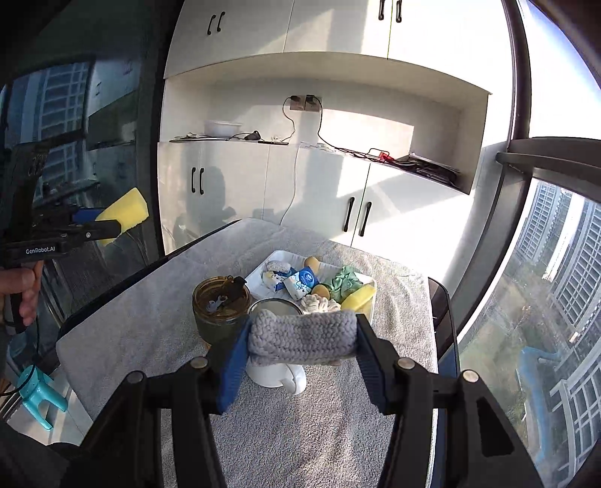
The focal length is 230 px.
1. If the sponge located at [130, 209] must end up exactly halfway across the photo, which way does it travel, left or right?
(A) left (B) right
B
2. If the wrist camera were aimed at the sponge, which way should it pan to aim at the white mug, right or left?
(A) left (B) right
B
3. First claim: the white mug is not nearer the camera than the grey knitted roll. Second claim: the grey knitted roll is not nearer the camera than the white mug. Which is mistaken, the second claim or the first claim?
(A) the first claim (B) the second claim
B
